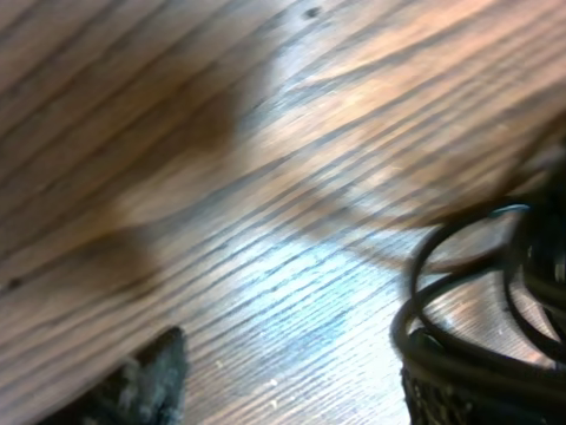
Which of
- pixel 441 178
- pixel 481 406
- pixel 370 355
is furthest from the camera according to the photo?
pixel 370 355

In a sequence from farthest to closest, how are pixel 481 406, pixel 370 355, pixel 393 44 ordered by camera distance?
1. pixel 370 355
2. pixel 393 44
3. pixel 481 406

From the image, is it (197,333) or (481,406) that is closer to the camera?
(481,406)

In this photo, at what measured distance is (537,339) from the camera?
6.03 inches

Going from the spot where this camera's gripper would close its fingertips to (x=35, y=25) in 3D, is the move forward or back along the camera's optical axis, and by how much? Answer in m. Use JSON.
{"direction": "back", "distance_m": 0.018}

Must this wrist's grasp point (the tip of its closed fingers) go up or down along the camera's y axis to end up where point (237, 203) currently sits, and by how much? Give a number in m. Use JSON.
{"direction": "up", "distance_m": 0.036}

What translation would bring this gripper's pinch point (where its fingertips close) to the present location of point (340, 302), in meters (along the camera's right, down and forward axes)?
(0.016, -0.004, 0.032)

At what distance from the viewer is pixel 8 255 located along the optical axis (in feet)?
0.310

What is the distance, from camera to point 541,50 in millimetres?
107

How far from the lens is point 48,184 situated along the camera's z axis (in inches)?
3.54

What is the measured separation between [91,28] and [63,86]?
0.013m

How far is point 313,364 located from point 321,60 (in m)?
0.101

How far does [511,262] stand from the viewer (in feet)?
0.451

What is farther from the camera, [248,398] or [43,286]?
[248,398]

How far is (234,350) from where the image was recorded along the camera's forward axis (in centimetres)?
12.5

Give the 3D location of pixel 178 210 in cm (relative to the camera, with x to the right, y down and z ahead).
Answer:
(-2.7, 0.0, 10.0)

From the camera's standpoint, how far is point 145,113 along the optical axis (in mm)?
89

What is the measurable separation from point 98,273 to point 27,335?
0.088 feet

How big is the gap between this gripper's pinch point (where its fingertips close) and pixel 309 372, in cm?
5.0

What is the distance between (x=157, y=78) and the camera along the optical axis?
8.6 cm

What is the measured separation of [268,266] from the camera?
11.4cm

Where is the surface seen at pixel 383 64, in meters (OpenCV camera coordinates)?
(0.026, -0.038, 0.097)

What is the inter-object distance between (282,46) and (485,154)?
0.072m

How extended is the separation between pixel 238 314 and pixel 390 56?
0.281 ft

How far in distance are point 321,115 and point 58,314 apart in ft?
0.287

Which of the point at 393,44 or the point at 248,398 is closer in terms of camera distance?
the point at 393,44

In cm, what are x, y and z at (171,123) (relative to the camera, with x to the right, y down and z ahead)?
(-2.6, -2.1, 9.1)
